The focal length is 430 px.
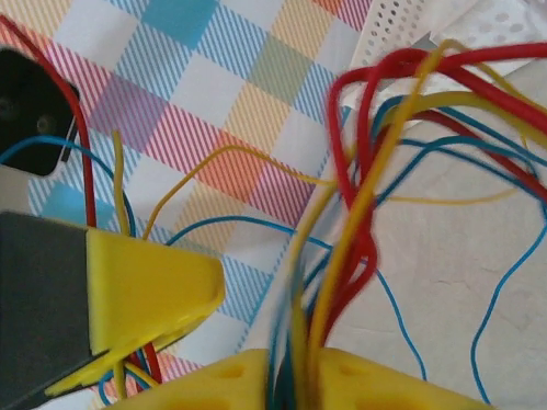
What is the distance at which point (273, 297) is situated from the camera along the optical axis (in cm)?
61.9

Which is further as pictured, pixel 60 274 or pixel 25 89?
pixel 25 89

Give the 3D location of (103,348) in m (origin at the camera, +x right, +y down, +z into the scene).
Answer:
(-0.047, 0.039, 0.119)

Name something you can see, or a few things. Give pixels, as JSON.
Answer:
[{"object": "cables", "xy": [361, 195]}]

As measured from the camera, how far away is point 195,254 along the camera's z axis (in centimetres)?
13.7

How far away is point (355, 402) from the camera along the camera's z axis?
0.223 ft

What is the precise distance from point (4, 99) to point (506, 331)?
282 millimetres

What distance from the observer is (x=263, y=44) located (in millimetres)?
688

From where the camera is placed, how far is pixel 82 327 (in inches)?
4.73

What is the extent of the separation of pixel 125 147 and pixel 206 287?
0.55 metres

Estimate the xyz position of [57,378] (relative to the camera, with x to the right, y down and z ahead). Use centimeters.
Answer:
(-6.0, 4.8, 12.0)

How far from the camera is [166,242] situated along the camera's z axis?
25.83 inches

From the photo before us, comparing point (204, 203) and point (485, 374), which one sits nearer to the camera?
point (485, 374)

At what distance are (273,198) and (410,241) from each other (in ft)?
1.13

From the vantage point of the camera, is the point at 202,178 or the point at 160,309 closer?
the point at 160,309

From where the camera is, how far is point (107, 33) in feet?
2.04

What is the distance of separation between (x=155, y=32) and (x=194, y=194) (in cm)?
24.7

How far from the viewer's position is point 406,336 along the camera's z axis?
333mm
